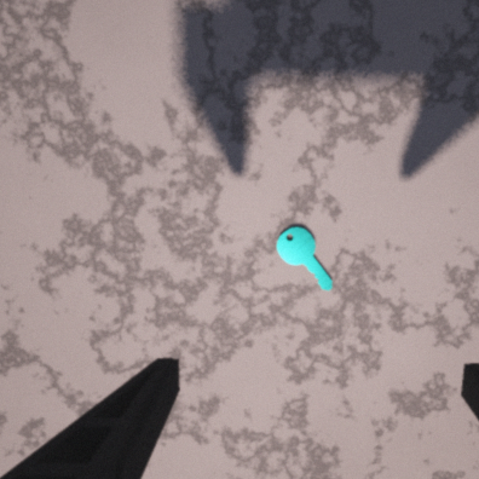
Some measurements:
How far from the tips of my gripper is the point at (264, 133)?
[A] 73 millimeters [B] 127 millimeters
B
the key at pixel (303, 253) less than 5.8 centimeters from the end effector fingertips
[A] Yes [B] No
B
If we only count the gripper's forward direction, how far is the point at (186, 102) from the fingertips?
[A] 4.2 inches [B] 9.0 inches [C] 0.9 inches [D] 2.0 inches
A
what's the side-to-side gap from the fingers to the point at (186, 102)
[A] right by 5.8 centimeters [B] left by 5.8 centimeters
B
